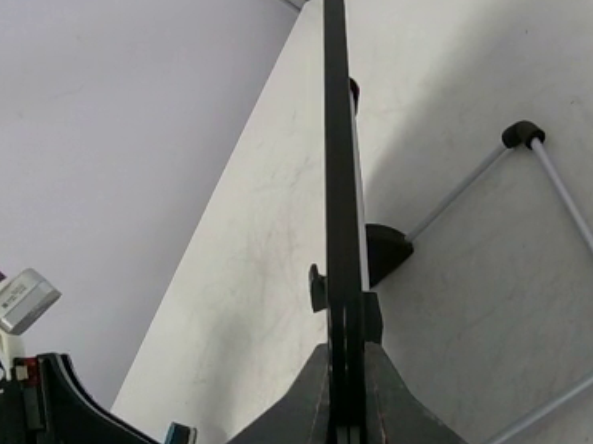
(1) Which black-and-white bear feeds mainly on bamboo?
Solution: The giant panda
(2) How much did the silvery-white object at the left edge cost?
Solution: Can't tell from the photo
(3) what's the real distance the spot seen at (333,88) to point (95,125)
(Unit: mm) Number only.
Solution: 712
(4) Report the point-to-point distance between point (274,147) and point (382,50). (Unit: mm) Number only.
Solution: 185
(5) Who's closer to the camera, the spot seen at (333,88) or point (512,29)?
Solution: spot seen at (333,88)
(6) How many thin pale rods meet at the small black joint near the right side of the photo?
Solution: Two rods meet at that joint.
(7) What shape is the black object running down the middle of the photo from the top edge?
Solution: A long, straight, narrow bar
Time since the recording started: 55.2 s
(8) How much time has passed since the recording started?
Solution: 55.2 seconds have passed since the recording started.
